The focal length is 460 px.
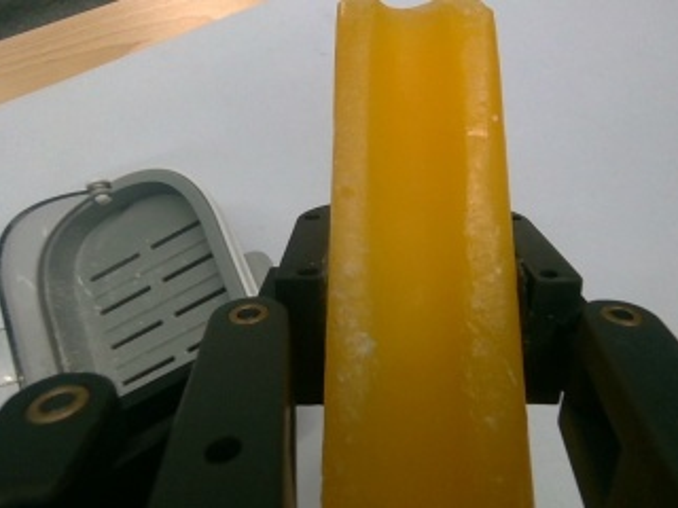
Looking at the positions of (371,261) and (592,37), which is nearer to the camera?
(371,261)

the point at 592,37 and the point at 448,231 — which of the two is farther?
the point at 592,37

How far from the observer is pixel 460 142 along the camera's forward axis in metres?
0.082

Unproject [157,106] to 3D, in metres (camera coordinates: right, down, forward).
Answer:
(-0.102, -0.084, 0.270)

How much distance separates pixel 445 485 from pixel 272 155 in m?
0.223

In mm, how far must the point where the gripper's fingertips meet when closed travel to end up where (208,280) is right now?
114

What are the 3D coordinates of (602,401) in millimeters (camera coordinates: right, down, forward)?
(39, 22, 64)

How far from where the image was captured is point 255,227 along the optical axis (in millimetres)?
250

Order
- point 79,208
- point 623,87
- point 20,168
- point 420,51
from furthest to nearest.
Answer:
1. point 623,87
2. point 20,168
3. point 79,208
4. point 420,51

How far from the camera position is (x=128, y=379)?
0.196m

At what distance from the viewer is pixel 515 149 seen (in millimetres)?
271

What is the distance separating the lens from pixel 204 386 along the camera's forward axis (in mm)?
63

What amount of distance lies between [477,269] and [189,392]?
0.156 ft

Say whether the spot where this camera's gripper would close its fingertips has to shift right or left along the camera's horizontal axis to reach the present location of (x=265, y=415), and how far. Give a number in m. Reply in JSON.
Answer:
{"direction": "left", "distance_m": 0.023}

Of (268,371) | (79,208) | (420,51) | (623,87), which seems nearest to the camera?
(268,371)

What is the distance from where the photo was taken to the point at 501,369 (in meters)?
0.071

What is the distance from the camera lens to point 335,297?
77mm

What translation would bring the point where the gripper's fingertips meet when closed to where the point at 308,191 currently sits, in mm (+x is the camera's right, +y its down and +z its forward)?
(-31, -30, 151)

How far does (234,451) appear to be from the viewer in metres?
0.055

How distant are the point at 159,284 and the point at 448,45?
158mm

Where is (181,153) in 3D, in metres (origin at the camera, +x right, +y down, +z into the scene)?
(-0.086, -0.055, 0.261)

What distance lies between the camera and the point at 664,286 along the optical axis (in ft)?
0.807

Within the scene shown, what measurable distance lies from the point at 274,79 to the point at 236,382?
0.820ft

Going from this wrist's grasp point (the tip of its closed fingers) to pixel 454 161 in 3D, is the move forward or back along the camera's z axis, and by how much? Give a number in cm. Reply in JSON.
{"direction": "back", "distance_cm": 2.6}

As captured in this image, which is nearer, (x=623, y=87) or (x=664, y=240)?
(x=664, y=240)

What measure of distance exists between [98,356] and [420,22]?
183mm
